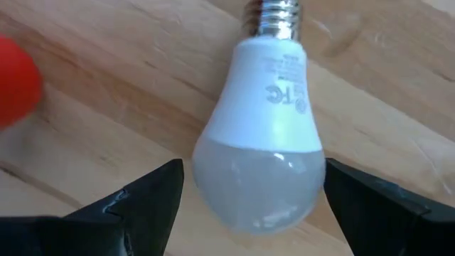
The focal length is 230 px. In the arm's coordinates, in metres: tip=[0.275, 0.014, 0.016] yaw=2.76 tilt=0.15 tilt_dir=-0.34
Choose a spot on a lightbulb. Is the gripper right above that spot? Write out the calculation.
Lightbulb: pixel (264, 135)
Spot straight below the gripper: (254, 167)
Gap right in the picture ≈ 0.004 m
Gap up in the picture ≈ 0.024 m
Picture right, in the arm's axes = (cos(yaw), sin(yaw)) = (cos(2.76), sin(2.76)) = (-0.928, 0.372)
Picture up, in the arm's axes = (-sin(yaw), cos(yaw)) = (-0.372, -0.928)
Move = gap right × picture right + gap up × picture up = 0.004 × (-0.928, 0.372) + 0.024 × (-0.372, -0.928) = (-0.013, -0.021) m
Goal = tip + move = (0.275, 0.014) + (-0.013, -0.021) = (0.262, -0.007) m
Length of the move = √((-0.013)² + (-0.021)²) = 0.025 m
Lined up (within 0.02 m)? 0.025 ≥ 0.02, so no
